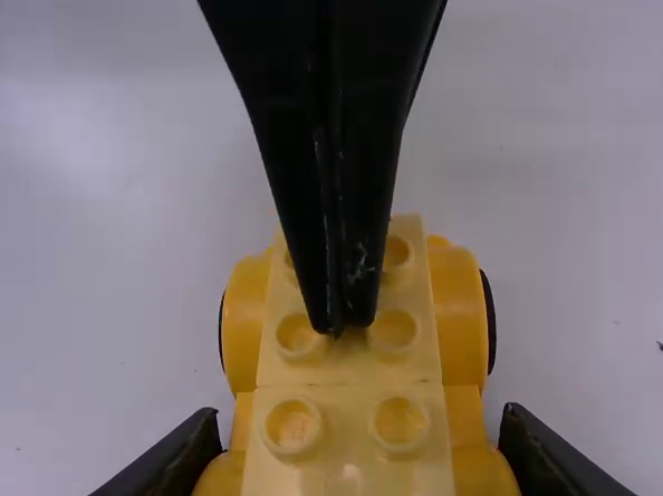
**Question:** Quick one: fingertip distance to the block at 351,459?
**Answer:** 2.7 centimetres

